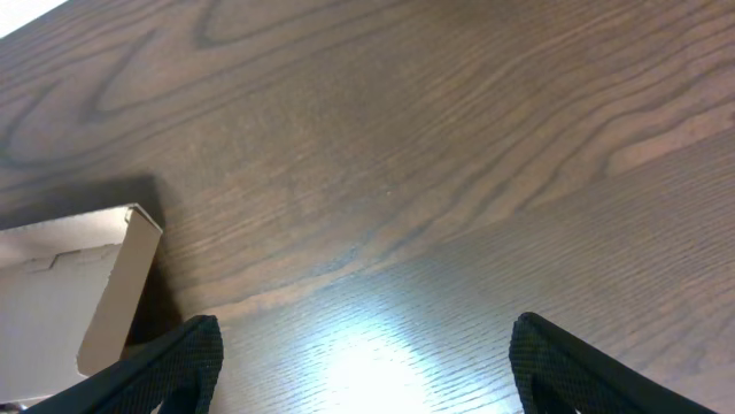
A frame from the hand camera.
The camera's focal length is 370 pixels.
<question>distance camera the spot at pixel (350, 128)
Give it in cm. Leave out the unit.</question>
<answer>33.2</answer>
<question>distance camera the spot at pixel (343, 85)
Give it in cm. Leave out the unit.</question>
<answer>33.0</answer>
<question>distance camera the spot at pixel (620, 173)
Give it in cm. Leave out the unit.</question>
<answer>30.7</answer>
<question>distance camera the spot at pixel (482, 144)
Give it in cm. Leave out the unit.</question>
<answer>31.9</answer>
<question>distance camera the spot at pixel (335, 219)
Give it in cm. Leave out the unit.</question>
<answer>33.8</answer>
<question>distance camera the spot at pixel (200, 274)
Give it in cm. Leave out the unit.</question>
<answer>35.8</answer>
